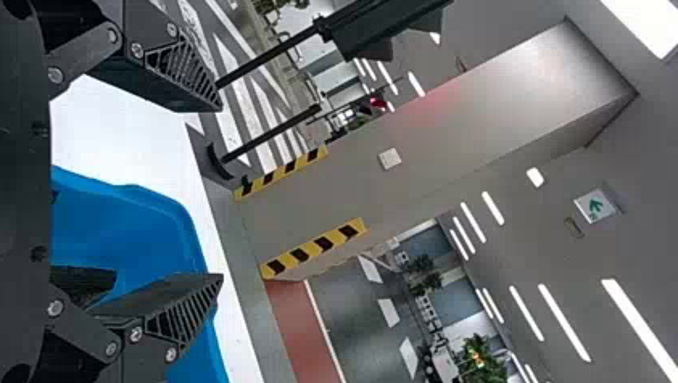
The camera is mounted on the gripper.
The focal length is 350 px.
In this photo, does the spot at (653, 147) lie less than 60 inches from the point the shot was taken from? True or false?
False.
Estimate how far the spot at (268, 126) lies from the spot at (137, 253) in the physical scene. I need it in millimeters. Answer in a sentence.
The distance separating the spot at (137, 253) and the spot at (268, 126) is roughly 4767 millimeters.
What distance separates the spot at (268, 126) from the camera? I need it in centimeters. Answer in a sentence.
The spot at (268, 126) has a depth from the camera of 495.0 centimeters.
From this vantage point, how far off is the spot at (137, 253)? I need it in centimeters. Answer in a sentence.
From the viewpoint of this photo, the spot at (137, 253) is 35.4 centimeters away.
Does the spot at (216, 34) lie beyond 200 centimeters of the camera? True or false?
True.
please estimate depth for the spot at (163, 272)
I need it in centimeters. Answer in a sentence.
In this image, the depth of the spot at (163, 272) is roughly 34.8 centimeters.
